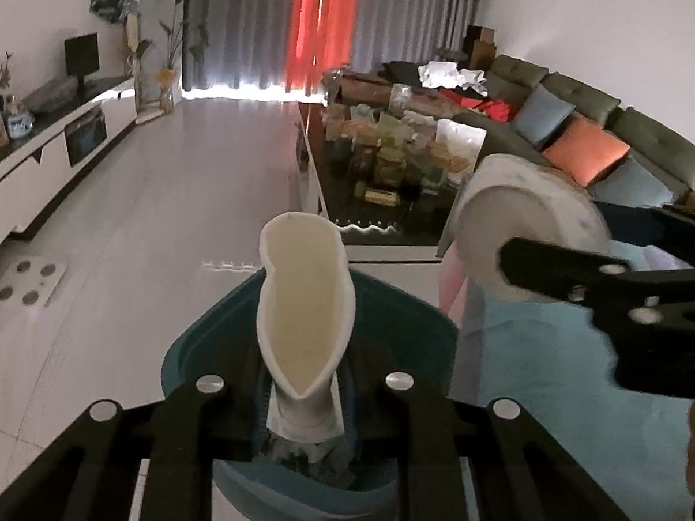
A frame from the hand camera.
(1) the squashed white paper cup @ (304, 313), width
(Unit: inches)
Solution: 1.1 in.
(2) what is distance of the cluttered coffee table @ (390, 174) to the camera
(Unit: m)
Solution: 1.067 m.
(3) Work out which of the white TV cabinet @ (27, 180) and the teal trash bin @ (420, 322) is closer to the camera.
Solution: The teal trash bin.
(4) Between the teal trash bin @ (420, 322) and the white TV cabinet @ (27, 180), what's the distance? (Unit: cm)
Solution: 168.0 cm.
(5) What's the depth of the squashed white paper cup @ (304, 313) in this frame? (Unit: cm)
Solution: 10.0 cm.
